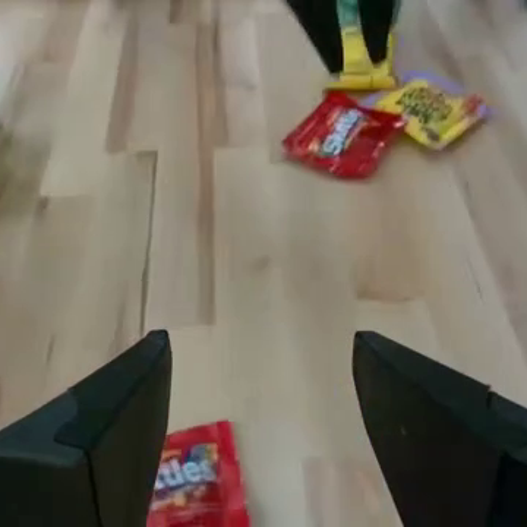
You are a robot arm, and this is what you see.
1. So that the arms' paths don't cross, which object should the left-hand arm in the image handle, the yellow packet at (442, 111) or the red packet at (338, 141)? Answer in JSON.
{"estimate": "the red packet"}
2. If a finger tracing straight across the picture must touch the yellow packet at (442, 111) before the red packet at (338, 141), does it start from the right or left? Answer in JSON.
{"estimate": "right"}
